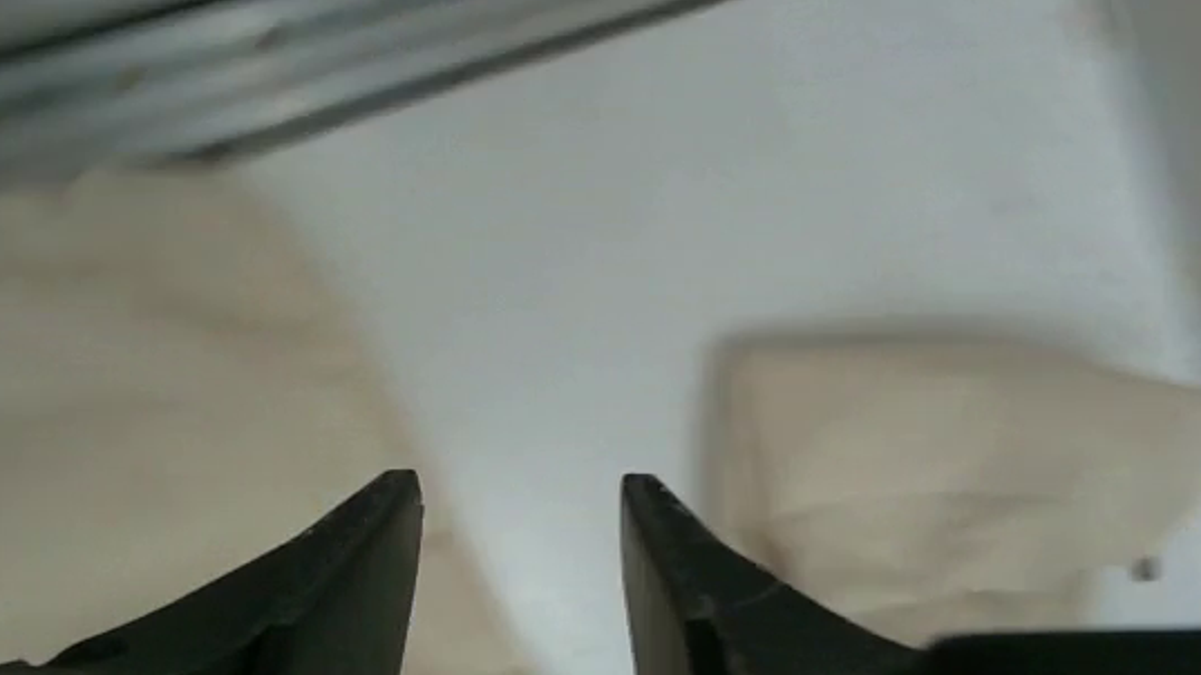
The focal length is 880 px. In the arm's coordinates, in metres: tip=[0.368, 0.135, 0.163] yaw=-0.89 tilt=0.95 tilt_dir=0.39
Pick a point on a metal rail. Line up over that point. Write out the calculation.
Metal rail: pixel (405, 3)
Where the gripper would land: (383, 451)
Error right in the picture ≈ 0.007 m
Error up in the picture ≈ 0.146 m
Picture right, in the arm's axes = (cos(yaw), sin(yaw)) = (cos(-0.89), sin(-0.89)) = (0.629, -0.777)
Picture up, in the arm's axes = (-sin(yaw), cos(yaw)) = (0.777, 0.629)
Move = error right × picture right + error up × picture up = 0.007 × (0.629, -0.777) + 0.146 × (0.777, 0.629) = (0.118, 0.086) m
New position = tip + move = (0.368, 0.135) + (0.118, 0.086) = (0.486, 0.221) m
Distance to move = √(0.118² + 0.086²) = 0.146 m
Lined up to begin with (within 0.02 m)? 0.146 ≥ 0.02, so no
